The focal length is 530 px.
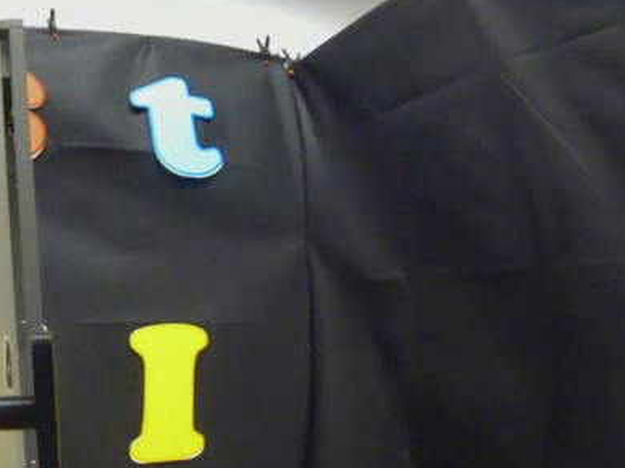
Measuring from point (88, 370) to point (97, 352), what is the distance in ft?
0.105

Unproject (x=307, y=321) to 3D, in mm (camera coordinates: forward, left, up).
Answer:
(869, 7, -161)

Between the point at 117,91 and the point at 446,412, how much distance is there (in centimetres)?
76.7

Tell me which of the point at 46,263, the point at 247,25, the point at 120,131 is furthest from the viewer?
the point at 247,25

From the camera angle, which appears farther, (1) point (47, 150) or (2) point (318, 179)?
(2) point (318, 179)

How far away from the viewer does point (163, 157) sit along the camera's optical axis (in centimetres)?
82.8

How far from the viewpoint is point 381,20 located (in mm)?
964

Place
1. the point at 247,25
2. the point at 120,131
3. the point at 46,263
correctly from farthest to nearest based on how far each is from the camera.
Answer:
the point at 247,25 → the point at 120,131 → the point at 46,263

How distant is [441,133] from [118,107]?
52.7 centimetres

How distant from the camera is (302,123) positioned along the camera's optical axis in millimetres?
1016

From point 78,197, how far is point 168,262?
0.571ft

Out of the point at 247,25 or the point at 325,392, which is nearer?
the point at 325,392

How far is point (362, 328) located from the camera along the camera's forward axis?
33.24 inches

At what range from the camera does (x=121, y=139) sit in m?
0.802

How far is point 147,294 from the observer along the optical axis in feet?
2.404

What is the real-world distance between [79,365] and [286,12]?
3.692 feet

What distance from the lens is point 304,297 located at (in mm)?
878

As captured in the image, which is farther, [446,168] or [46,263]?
[446,168]

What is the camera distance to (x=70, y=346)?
63.9cm

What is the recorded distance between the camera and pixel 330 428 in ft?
2.585

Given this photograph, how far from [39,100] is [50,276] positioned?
33.8cm

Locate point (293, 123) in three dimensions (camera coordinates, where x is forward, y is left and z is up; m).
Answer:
(1.007, 0.021, 0.238)

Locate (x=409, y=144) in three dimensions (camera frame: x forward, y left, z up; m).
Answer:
(0.882, -0.175, 0.173)
